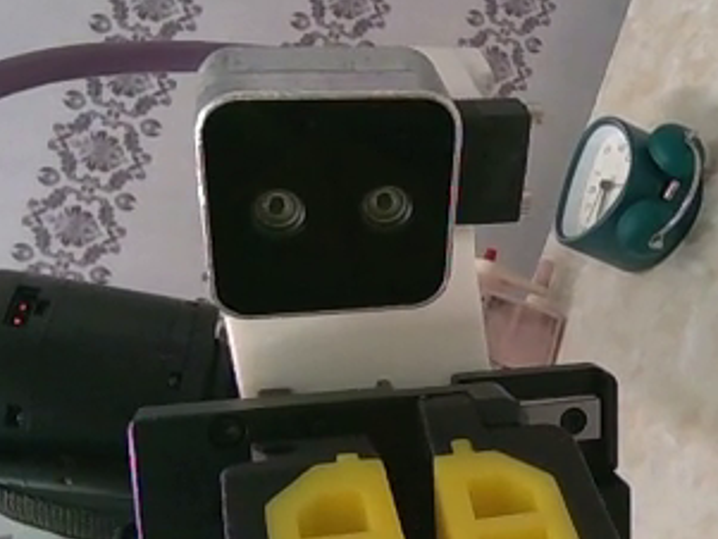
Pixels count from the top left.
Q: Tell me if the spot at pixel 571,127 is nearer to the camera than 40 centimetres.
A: no
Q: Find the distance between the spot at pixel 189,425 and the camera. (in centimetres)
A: 17.4 centimetres
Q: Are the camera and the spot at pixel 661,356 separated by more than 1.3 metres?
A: no
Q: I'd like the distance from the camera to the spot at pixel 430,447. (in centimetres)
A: 16.4 centimetres
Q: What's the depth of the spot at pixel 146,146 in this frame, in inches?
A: 29.7 inches
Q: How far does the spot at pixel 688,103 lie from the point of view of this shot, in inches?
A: 23.5 inches
